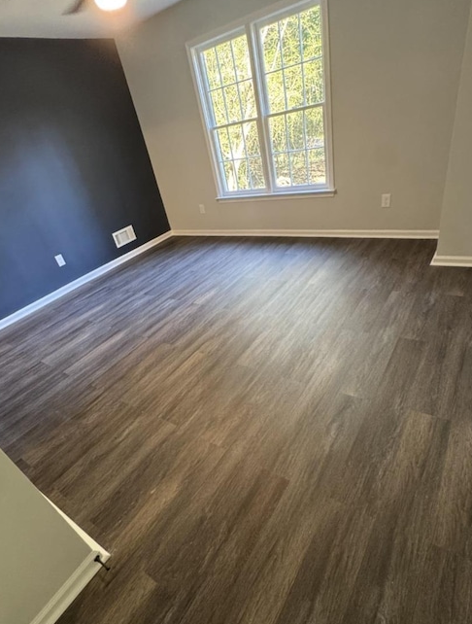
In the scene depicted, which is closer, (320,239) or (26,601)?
(26,601)

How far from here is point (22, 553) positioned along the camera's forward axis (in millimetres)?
1063

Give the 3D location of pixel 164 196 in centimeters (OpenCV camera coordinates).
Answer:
(-107, -170, 512)

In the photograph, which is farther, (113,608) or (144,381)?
(144,381)

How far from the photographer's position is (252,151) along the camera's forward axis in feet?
13.5

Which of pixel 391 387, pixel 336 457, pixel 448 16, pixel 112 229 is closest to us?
pixel 336 457

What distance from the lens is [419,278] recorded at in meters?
2.76

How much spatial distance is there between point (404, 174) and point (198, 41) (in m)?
2.61

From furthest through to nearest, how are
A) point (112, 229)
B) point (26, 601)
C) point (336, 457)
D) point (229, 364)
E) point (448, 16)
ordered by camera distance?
point (112, 229)
point (448, 16)
point (229, 364)
point (336, 457)
point (26, 601)

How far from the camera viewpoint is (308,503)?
4.37 ft

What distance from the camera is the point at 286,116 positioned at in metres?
3.70

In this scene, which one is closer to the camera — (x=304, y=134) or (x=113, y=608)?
(x=113, y=608)

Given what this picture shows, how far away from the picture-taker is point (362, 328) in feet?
7.59

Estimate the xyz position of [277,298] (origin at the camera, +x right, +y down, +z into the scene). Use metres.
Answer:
(0.35, -0.10, 2.91)

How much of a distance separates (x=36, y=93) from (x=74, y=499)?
4.19m

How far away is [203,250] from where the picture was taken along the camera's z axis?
175 inches

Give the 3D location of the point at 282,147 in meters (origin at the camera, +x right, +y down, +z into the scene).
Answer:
(0.51, -1.83, 3.89)

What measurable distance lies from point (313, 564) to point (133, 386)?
5.09 feet

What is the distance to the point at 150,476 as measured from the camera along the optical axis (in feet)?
5.24

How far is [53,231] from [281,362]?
11.0 ft

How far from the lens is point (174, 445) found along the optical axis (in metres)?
1.74

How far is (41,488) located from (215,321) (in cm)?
165

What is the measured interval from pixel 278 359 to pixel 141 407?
0.94m
